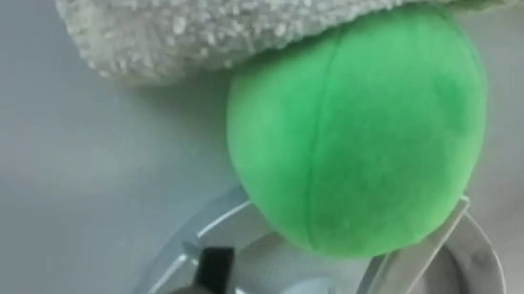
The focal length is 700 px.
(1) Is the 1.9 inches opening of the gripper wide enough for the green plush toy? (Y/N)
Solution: N
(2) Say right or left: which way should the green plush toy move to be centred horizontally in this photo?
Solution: left
